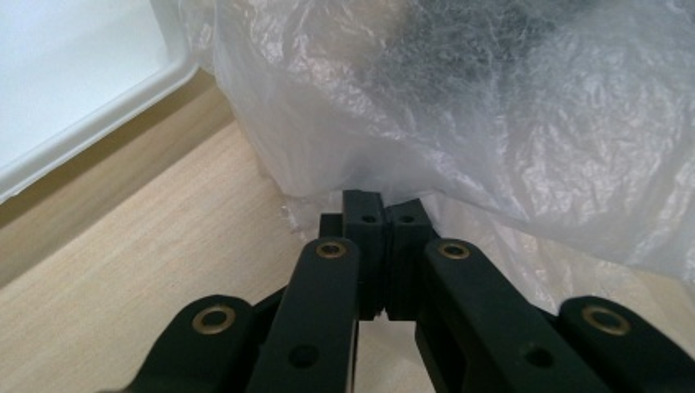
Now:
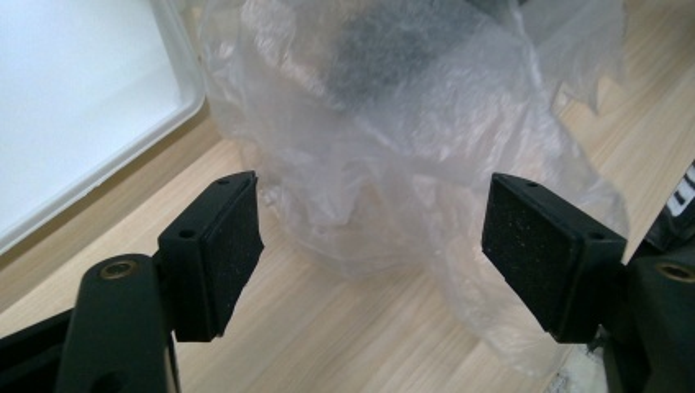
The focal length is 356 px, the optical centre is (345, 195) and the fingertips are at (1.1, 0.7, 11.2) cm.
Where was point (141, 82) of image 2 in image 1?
[111, 28]
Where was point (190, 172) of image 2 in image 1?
[177, 173]
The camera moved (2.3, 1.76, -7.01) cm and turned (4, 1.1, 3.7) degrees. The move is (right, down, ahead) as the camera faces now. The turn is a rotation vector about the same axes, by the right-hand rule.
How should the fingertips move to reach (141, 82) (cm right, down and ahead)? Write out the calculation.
Same point in image 1: (111, 28)
Lens distortion: small
Corrected for the turn = (111, 28) rotated by (-4, -1.1, -3.7) degrees = (99, 71)
Shift in x = 99 - 141 = -42 px
Pixels from centre = 99 - 345 = -246 px
Depth = (focal length * move right - pixels from centre * move ahead) / shift = (356 * 2.3 - (-246) * (-7.01)) / (-42) = (818.8 - 1724.46) / (-42) = -905.66 / (-42) = 21.6 cm
Right of the camera = (x - centre x) * depth / focal length = (141 - 345) * 21.6 / 356 = -12.4 cm
Down from the camera = (y - centre y) * depth / focal length = (82 - 195) * 21.6 / 356 = -6.9 cm
From the fingertips = (right, down, depth) - fingertips = (-12.4, -6.9, 21.6) - (1.1, 0.7, 11.2) = (-13.5, -7.6, 10.4) cm
Between the fingers? no
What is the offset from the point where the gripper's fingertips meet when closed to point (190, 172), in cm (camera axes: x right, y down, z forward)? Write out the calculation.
Same point in image 1: (177, 173)
Lens distortion: small
Corrected for the turn = (177, 173) rotated by (-4, -1.1, -3.7) degrees = (168, 209)
Shift in y = 209 - 172 = 37 px
Pixels from centre = 209 - 195 = 14 px
Depth = (focal length * move down - pixels from centre * move ahead) / shift = (356 * 1.76 - 14 * (-7.01)) / 37 = (626.56 - (-98.14)) / 37 = 724.7 / 37 = 19.6 cm
Right of the camera = (x - centre x) * depth / focal length = (190 - 345) * 19.6 / 356 = -8.5 cm
Down from the camera = (y - centre y) * depth / focal length = (172 - 195) * 19.6 / 356 = -1.3 cm
From the fingertips = (right, down, depth) - fingertips = (-8.5, -1.3, 19.6) - (1.1, 0.7, 11.2) = (-9.6, -2.0, 8.4) cm
Between the fingers? no
